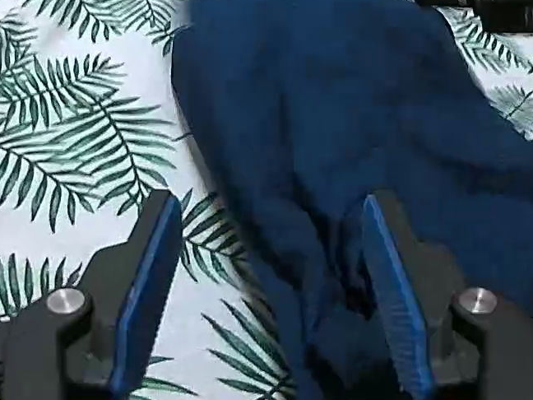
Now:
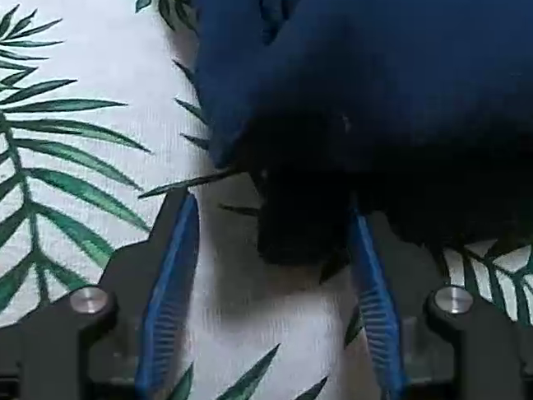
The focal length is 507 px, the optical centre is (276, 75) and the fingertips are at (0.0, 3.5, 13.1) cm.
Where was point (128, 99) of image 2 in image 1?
[173, 353]
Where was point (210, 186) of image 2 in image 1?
out of view
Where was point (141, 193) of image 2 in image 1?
out of view
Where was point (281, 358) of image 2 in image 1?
out of view
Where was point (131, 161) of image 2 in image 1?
out of view
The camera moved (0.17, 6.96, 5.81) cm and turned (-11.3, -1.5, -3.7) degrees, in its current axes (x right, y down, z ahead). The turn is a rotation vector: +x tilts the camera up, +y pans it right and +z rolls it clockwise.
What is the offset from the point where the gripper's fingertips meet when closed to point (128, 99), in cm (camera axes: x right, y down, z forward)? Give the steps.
Match in image 1: (173, 353)
Lens distortion: too large to triangulate
Depth by eye ~ 15.4 cm
Right of the camera = (x - centre x) * depth / focal length = (128 - 276) * 15.4 / 507 = -4.5 cm
Down from the camera = (y - centre y) * depth / focal length = (99 - 75) * 15.4 / 507 = 0.7 cm
From the fingertips = (right, down, depth) - fingertips = (-4.5, 0.7, 15.4) - (0.0, 3.5, 13.1) = (-4.5, -2.8, 2.3) cm
Between the fingers? no
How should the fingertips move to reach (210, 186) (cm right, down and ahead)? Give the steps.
Match in image 1: out of view, so can't triangulate
Depth by eye ~ 13.7 cm
Right of the camera = (x - centre x) * depth / focal length = (210 - 276) * 13.7 / 507 = -1.8 cm
Down from the camera = (y - centre y) * depth / focal length = (186 - 75) * 13.7 / 507 = 3.0 cm
From the fingertips = (right, down, depth) - fingertips = (-1.8, 3.0, 13.7) - (0.0, 3.5, 13.1) = (-1.8, -0.5, 0.6) cm
Between the fingers? maybe
